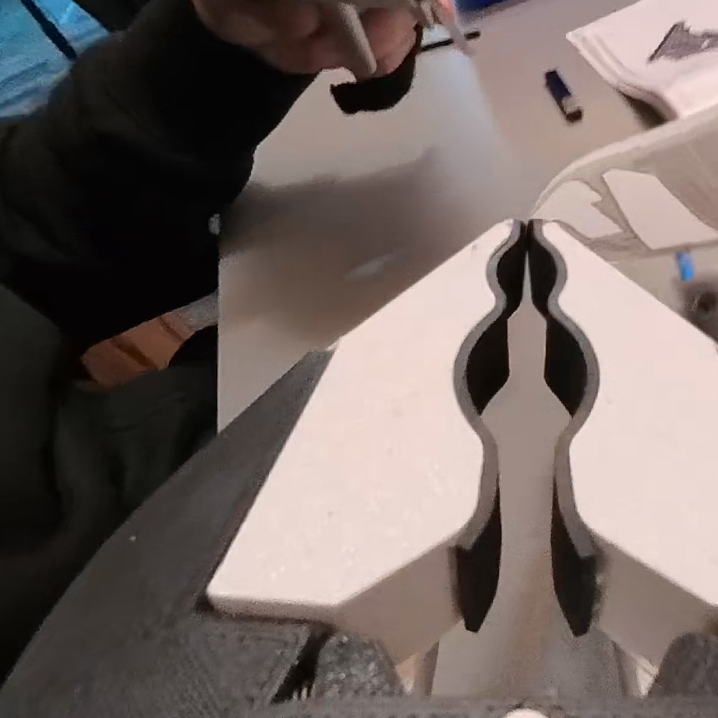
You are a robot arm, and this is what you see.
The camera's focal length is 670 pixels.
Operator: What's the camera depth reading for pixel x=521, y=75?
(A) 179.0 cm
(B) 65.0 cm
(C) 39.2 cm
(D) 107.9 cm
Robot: C
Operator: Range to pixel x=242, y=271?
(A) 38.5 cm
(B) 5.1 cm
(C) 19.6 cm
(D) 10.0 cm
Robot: A
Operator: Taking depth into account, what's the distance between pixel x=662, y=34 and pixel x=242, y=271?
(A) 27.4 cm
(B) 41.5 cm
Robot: A
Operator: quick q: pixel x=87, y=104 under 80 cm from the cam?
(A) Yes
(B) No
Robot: A
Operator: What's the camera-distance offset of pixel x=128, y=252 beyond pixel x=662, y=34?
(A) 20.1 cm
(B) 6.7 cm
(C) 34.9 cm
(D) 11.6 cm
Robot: B
